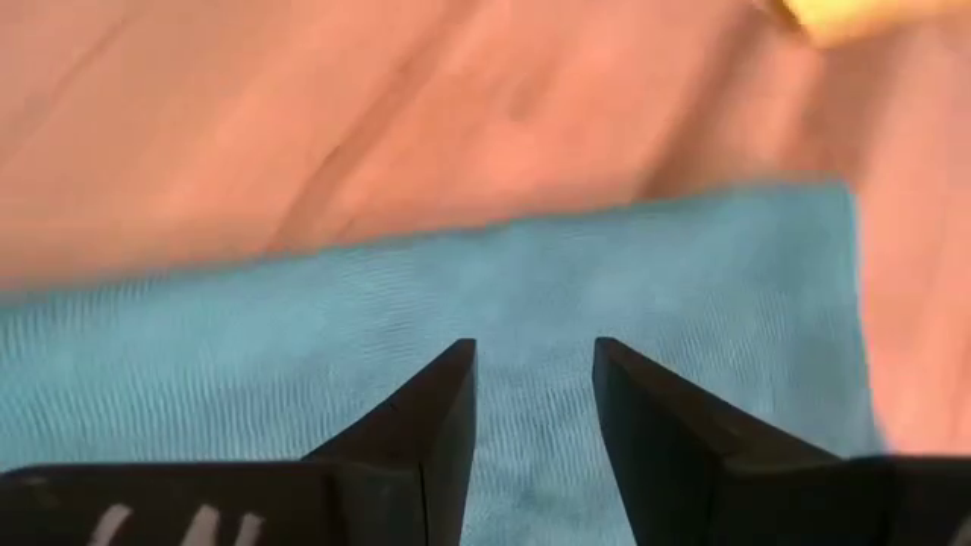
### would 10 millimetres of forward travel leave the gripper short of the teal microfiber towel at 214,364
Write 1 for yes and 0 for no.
1

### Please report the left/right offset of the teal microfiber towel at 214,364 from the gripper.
88 millimetres left, approximately.

